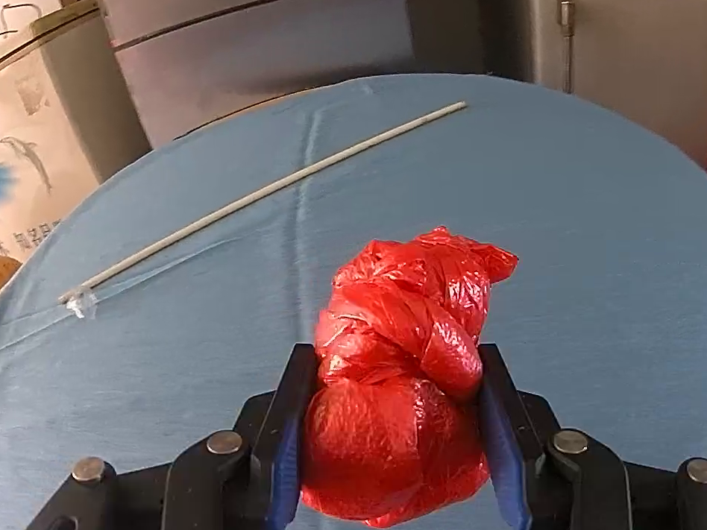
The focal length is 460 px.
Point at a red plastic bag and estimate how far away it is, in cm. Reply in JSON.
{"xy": [393, 449], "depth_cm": 8.6}
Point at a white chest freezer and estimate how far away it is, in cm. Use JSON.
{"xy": [4, 193], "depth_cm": 94.6}
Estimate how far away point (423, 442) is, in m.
0.090
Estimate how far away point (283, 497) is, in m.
0.071
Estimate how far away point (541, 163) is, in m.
0.473
